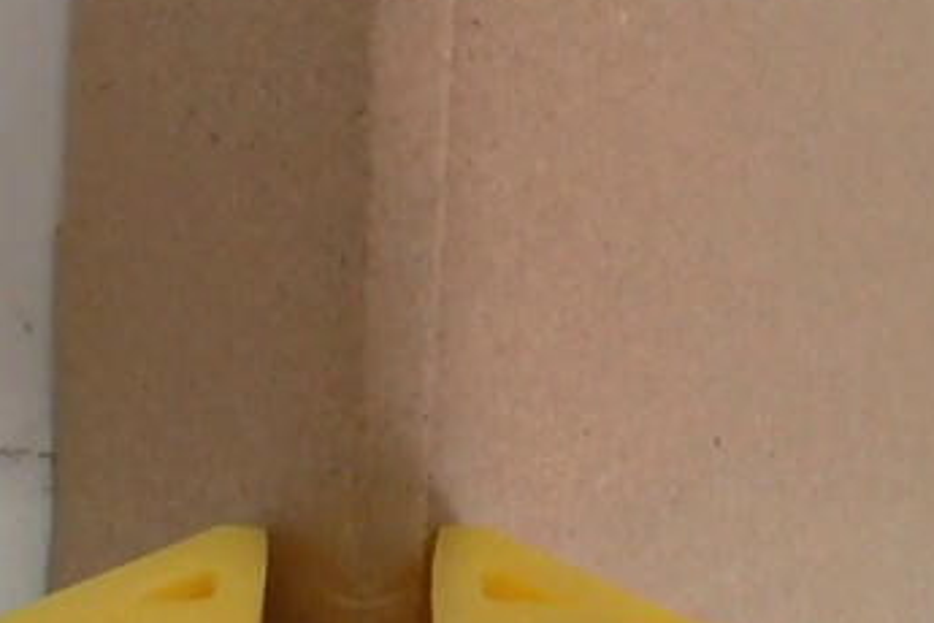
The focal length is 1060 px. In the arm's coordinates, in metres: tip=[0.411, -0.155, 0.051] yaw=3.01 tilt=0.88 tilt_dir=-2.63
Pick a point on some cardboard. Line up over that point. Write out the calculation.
Cardboard: at (567, 169)
Spot straight below the gripper: (105, 498)
Error right in the picture ~ 0.023 m
Error up in the picture ~ 0.038 m
Picture right, in the arm's axes = (cos(yaw), sin(yaw)) = (cos(3.01), sin(3.01)) = (-0.991, 0.131)
Picture up, in the arm's axes = (-sin(yaw), cos(yaw)) = (-0.131, -0.991)
Move = error right * picture right + error up * picture up = 0.023 * (-0.991, 0.131) + 0.038 * (-0.131, -0.991) = (-0.028, -0.035) m
Goal = tip + move = (0.411, -0.155) + (-0.028, -0.035) = (0.383, -0.190) m
Length of the move = sqrt((-0.028)**2 + (-0.035)**2) = 0.045 m
Already lined up (within 0.02 m)? 0.045 >= 0.02, so no
